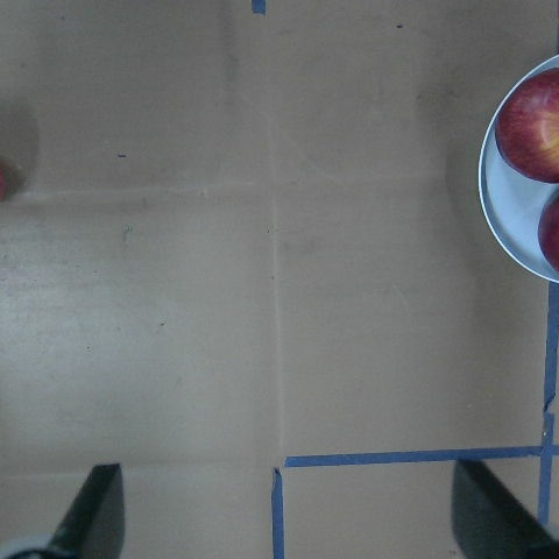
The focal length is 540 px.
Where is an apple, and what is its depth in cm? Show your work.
Location: (557, 121)
Edges: (554, 69), (554, 182)
Apparent span = 182 - 69 = 113 px
Real span ≈ 7.6 cm
Depth = focal length × real span / apparent span = 540 × 7.6 / 113 = 36.3 cm
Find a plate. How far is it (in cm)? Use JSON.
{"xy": [512, 198], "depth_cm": 43.4}
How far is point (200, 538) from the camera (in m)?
0.49
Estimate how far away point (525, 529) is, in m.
0.11
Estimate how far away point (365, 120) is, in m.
0.43
